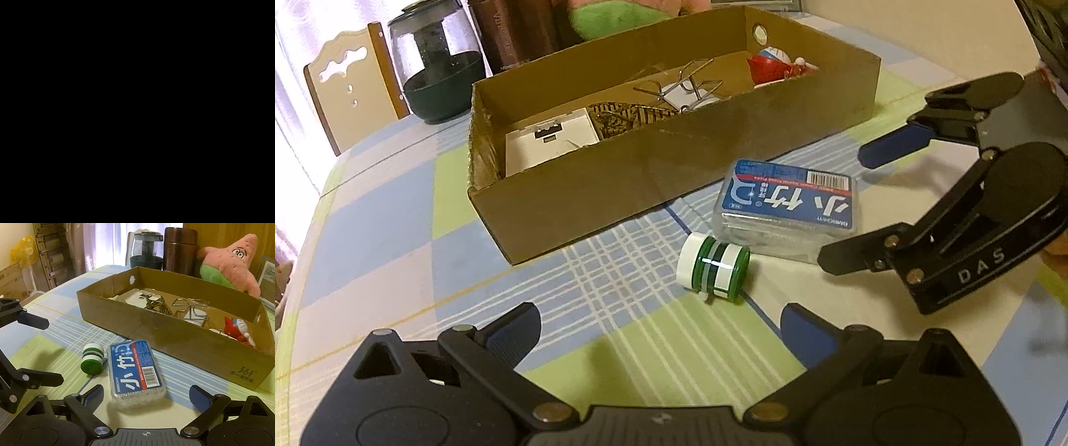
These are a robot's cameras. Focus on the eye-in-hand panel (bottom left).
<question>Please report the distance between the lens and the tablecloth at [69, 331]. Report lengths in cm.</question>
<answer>27.5cm</answer>
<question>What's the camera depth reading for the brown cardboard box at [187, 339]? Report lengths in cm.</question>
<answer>18.3cm</answer>
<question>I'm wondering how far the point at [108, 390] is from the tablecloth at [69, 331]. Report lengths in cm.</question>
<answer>15.7cm</answer>
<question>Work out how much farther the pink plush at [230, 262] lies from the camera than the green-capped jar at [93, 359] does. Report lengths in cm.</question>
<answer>14.8cm</answer>
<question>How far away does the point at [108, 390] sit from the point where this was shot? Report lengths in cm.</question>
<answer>17.6cm</answer>
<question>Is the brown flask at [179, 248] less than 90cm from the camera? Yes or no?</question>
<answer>yes</answer>
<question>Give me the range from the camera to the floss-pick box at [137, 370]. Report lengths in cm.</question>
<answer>16.2cm</answer>
